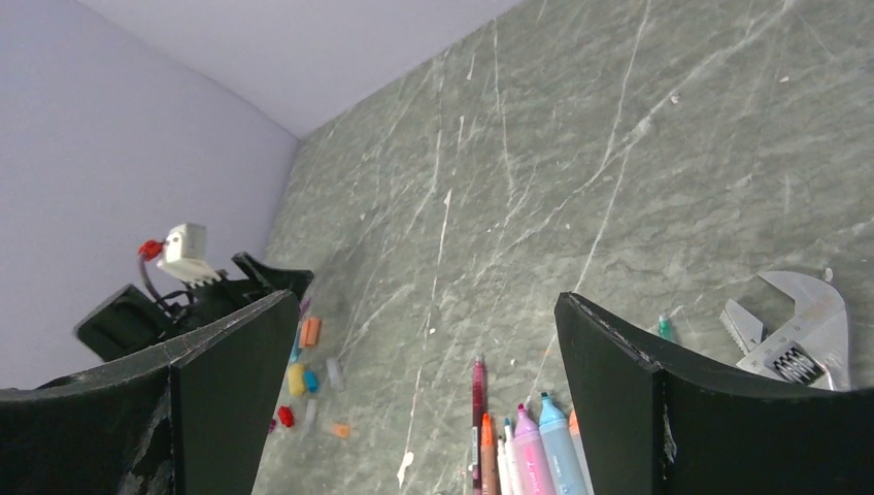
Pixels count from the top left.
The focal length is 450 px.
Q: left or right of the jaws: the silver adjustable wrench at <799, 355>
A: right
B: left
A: A
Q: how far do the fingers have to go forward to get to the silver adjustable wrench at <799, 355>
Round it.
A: 3 centimeters
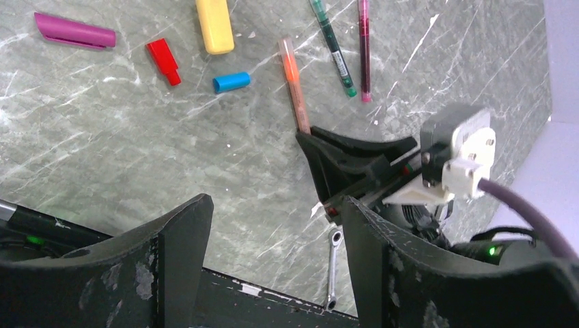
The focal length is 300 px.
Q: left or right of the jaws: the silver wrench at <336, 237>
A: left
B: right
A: B
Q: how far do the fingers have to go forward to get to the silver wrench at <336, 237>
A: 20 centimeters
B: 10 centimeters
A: B
